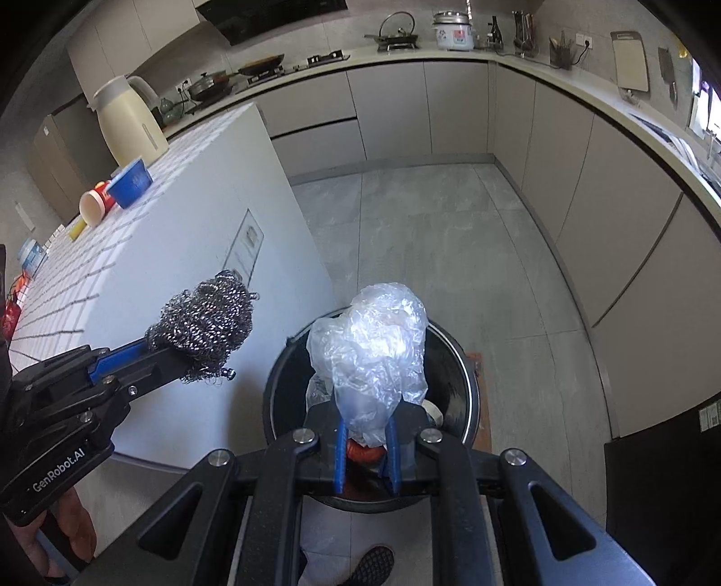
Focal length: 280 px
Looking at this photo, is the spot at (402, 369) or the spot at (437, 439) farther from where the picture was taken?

the spot at (402, 369)

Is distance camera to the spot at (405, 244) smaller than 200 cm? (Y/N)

Y

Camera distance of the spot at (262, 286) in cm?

49.8 cm

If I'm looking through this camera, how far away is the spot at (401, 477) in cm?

6.6 cm

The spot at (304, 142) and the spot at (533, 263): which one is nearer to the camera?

the spot at (533, 263)

